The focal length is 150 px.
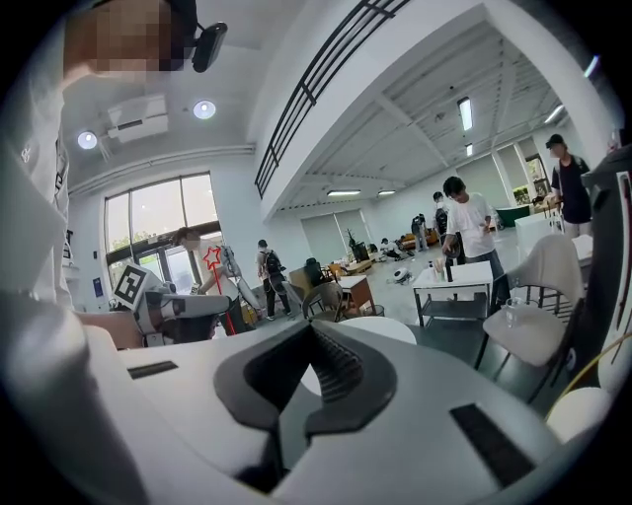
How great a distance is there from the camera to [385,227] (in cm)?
605.2

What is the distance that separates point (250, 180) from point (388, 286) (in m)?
5.16

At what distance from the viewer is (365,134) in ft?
6.87

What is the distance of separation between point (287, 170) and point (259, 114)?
2423 mm

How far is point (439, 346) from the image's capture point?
945 mm

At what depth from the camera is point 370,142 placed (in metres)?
2.34

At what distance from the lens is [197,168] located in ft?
12.20

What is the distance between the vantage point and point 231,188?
4206 millimetres

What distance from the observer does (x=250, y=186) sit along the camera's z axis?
4.47 metres

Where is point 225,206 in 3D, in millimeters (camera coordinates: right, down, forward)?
(-2745, -1280, 4076)

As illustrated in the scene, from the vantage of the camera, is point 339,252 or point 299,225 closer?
point 299,225

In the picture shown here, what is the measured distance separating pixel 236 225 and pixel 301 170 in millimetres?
2903

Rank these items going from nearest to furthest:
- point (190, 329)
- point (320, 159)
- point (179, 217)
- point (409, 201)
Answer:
point (190, 329)
point (320, 159)
point (179, 217)
point (409, 201)

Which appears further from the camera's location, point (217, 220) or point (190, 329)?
point (217, 220)

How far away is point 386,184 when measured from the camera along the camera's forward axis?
4.87m

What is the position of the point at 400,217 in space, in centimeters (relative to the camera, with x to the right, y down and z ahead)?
(350.6, -127.8, 560.7)

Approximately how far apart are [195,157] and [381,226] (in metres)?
7.34

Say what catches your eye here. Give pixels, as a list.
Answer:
- star (211, 259)
